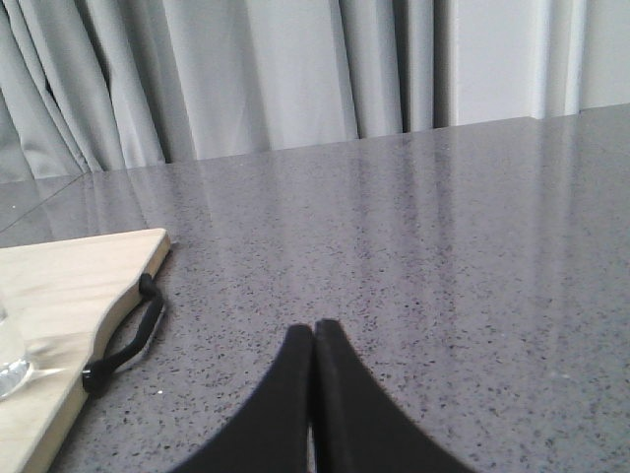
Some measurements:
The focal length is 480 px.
### How far is the spot at column 334, row 407 from where the picture was taken? Roughly is fine. Use a full sentence.
Along the camera's viewing axis, the spot at column 334, row 407 is 79 mm out.

### The spot at column 577, row 345 or the spot at column 364, row 81, farther from camera? Use a full sentence.
Measured from the camera, the farther of the spot at column 577, row 345 and the spot at column 364, row 81 is the spot at column 364, row 81.

### Camera-to-spot at column 273, row 105 range? Roughly is fine. Use a full sentence.
From where the picture was taken, the spot at column 273, row 105 is about 727 mm away.

### How far from the camera would you say the spot at column 93, row 393 is? Roughly is fine. Use a full sentence.
Seen from the camera, the spot at column 93, row 393 lies at a depth of 252 mm.

### Please estimate how far the spot at column 93, row 393 lies from the spot at column 273, row 105. Roughly is fine. Use a full sentence.
From the spot at column 93, row 393 to the spot at column 273, row 105 it is 548 mm.

### I'd like the distance from the camera to the spot at column 21, row 361. Roughly is fine. Use a full sentence.
Looking through the camera, the spot at column 21, row 361 is about 253 mm away.

### What is the distance between the camera and the spot at column 208, row 429? Roughly is fine. Use a full sentence.
From the lens, the spot at column 208, row 429 is about 222 mm away.

### How far is the spot at column 364, row 81 from the spot at column 21, row 361? Roughly is fine. Use a full sentence.
The straight-line distance between the spot at column 364, row 81 and the spot at column 21, row 361 is 584 mm.

